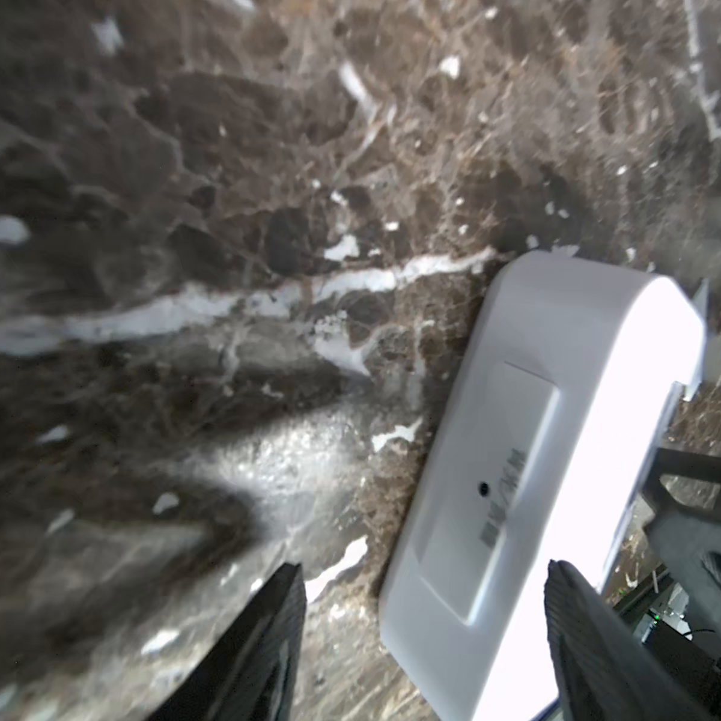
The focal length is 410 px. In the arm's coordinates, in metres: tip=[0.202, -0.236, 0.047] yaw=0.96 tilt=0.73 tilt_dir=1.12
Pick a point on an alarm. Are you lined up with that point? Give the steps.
Alarm: at (526, 463)
Where the gripper would land, going straight down: (344, 504)
Offset right in the image: about 0.034 m
Offset up in the image: about 0.016 m
Image right, in the arm's axes = (cos(yaw), sin(yaw)) = (cos(0.96), sin(0.96)) = (0.574, 0.819)
Image up, in the arm's axes = (-sin(yaw), cos(yaw)) = (-0.819, 0.574)
Move = offset right * image right + offset up * image up = 0.034 * (0.574, 0.819) + 0.016 * (-0.819, 0.574) = (0.006, 0.037) m
Target = tip + move = (0.202, -0.236) + (0.006, 0.037) = (0.208, -0.199) m
Length of the move = sqrt(0.006^2 + 0.037^2) = 0.037 m
Lined up (within 0.02 m)? 0.037 >= 0.02, so no
